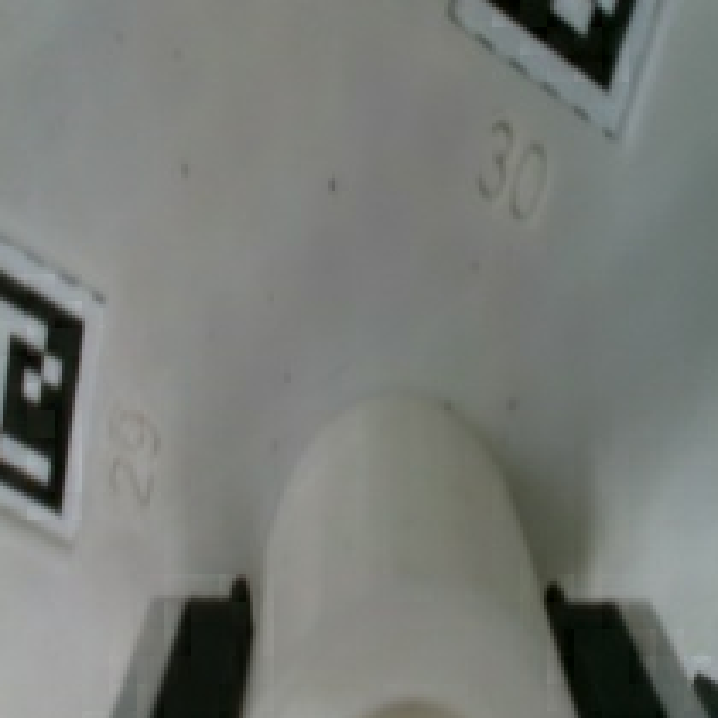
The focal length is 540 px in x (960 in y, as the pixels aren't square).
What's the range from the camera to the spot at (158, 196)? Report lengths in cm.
7.7 cm
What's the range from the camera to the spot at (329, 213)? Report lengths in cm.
7.6 cm
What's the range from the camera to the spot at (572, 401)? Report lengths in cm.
8.1 cm
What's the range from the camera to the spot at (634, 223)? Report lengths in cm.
7.5 cm
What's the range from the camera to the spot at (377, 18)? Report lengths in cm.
6.9 cm
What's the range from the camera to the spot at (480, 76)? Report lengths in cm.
7.1 cm
